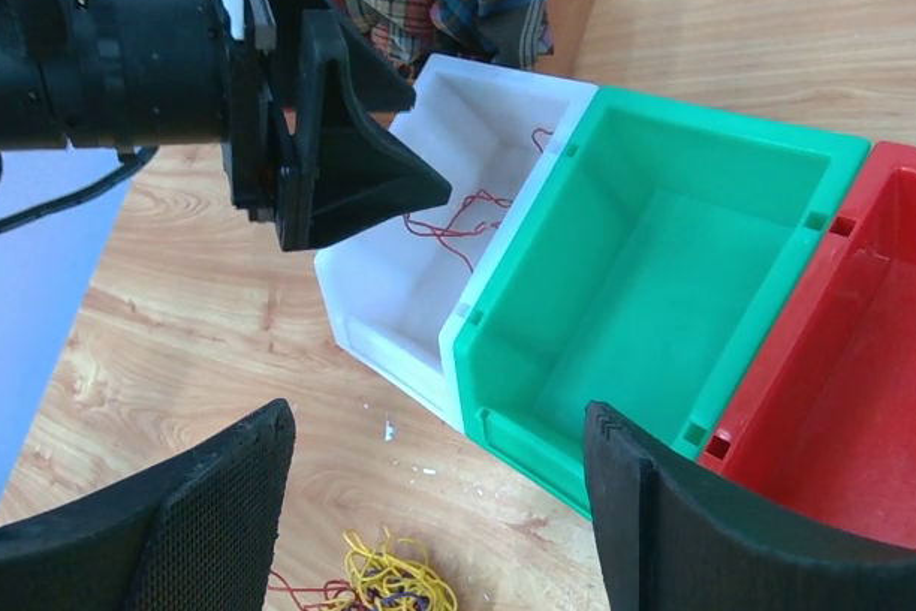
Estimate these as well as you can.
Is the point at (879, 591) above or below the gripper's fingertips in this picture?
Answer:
below
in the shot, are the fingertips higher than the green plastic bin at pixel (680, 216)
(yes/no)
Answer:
no
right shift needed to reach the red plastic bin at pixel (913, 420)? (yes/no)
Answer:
yes
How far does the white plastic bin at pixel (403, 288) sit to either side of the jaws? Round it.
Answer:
4cm to the left
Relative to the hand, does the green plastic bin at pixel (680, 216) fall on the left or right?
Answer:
right
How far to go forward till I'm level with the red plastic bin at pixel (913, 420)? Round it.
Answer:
6cm
